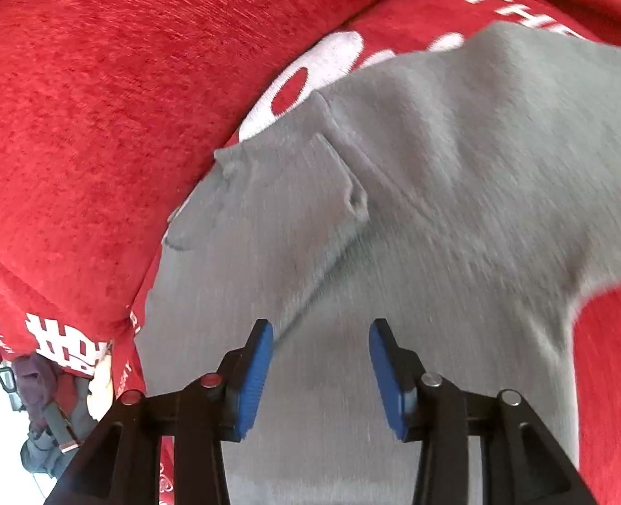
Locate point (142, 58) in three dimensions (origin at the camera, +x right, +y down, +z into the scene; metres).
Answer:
(-0.127, -0.145, 0.142)

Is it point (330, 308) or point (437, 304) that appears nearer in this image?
point (437, 304)

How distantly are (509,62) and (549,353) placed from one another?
0.146m

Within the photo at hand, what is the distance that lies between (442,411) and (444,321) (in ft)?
0.203

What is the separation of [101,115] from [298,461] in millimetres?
310

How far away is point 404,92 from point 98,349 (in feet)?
2.636

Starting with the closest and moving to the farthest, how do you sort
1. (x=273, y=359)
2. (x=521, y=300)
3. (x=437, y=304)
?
1. (x=521, y=300)
2. (x=437, y=304)
3. (x=273, y=359)

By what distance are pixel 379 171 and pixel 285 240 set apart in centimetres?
8.0

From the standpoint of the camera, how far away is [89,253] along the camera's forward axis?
28.3 centimetres

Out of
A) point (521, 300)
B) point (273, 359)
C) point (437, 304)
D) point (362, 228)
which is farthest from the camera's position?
point (273, 359)

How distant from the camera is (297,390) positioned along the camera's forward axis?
16.6 cm

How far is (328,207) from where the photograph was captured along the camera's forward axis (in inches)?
6.54

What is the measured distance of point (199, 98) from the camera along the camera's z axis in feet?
0.648

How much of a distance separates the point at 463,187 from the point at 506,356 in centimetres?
7.9

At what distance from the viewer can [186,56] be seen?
156 millimetres

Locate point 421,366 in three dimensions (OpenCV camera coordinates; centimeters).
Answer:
(3.6, 3.7, 8.0)

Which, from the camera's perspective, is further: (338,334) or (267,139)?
(267,139)

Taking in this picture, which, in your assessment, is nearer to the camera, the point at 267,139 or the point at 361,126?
the point at 361,126

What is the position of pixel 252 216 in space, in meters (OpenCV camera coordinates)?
(-0.046, -0.028, 0.219)

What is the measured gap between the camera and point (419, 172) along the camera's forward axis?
0.422 ft

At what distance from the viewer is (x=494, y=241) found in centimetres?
10.3

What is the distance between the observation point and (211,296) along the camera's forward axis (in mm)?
247

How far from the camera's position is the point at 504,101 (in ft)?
0.328
